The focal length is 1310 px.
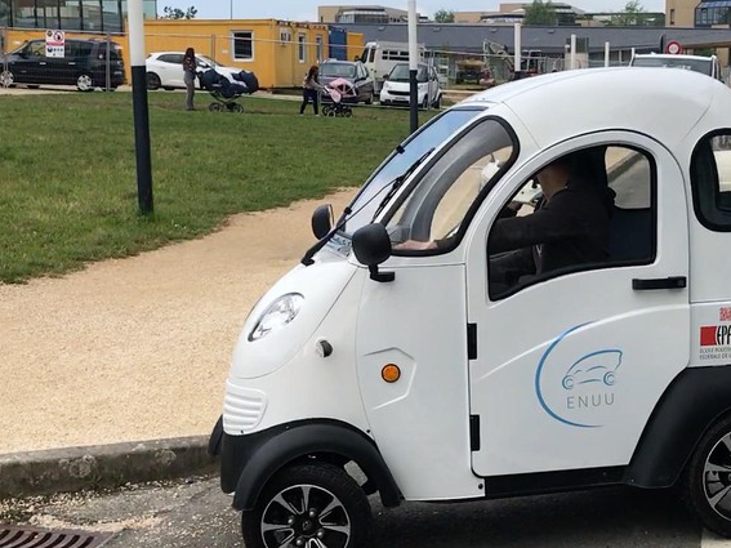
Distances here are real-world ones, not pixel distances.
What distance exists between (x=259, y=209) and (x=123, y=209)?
6.67 ft

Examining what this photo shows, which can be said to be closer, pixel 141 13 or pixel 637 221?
pixel 637 221

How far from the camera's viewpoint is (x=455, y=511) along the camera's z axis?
5795 mm

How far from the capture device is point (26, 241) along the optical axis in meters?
12.2

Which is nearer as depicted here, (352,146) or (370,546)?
(370,546)

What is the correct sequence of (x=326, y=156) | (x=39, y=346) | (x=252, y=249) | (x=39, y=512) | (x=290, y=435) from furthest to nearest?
1. (x=326, y=156)
2. (x=252, y=249)
3. (x=39, y=346)
4. (x=39, y=512)
5. (x=290, y=435)

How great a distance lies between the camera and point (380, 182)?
5.45m

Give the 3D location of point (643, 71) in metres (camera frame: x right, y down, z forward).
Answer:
(1.09, -0.80, 5.11)

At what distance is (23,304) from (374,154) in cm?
1400

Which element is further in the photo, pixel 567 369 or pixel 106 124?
pixel 106 124

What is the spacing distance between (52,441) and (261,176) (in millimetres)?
12189

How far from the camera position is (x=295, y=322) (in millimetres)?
4904

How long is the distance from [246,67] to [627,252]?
45133mm

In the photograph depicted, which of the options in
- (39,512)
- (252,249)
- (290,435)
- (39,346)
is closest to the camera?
(290,435)

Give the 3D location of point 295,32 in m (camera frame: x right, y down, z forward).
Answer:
(-2.67, -9.32, 51.00)

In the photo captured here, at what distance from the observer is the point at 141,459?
6293 millimetres

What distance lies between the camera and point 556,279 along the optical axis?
4.94 metres

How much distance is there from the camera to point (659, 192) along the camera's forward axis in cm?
496

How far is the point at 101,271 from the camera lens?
11.3 m

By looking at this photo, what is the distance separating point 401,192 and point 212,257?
289 inches

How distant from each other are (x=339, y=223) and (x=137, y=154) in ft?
28.8

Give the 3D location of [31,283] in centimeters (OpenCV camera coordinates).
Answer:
(-266, 7, 1064)

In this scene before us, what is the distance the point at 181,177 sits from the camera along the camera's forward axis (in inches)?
691
